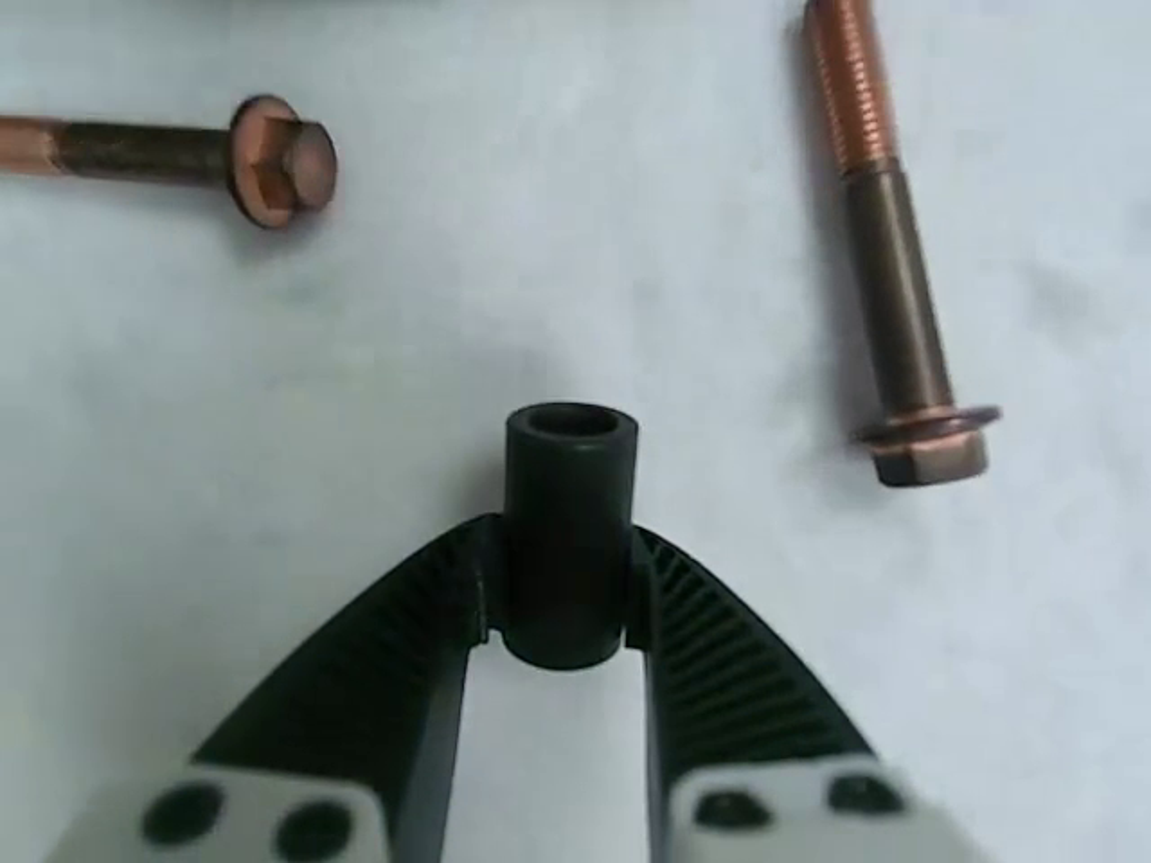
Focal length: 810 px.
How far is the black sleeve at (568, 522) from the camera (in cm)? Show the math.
Real size ≈ 4.1 cm
Edges: (562, 670), (574, 404)
Size in the image = √((574 − 562)² + (670 − 404)²) = 266 px
Distance from the camera = focal length × real size ÷ size in the image = 810 × 4.1 ÷ 266 = 12.5 cm
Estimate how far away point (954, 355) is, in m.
0.13
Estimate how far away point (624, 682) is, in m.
0.14
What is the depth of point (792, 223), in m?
0.13
